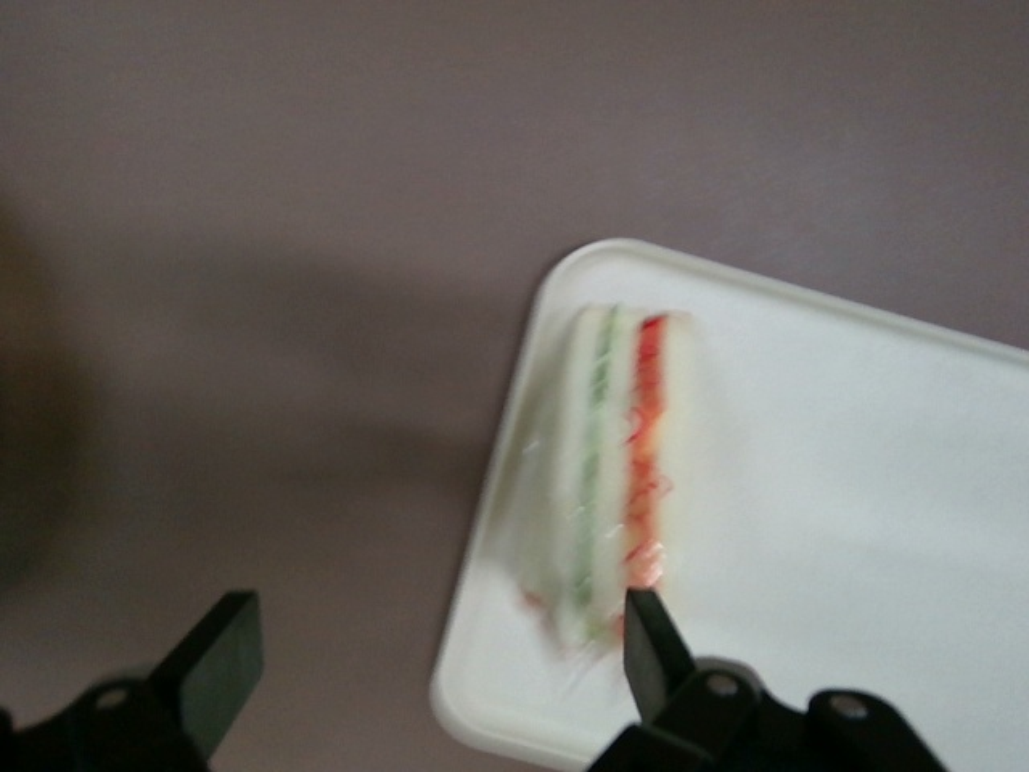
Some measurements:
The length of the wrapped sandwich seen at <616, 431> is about 14 centimetres.
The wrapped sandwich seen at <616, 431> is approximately 5 centimetres in width.
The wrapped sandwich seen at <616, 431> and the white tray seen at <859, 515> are 15 centimetres apart.
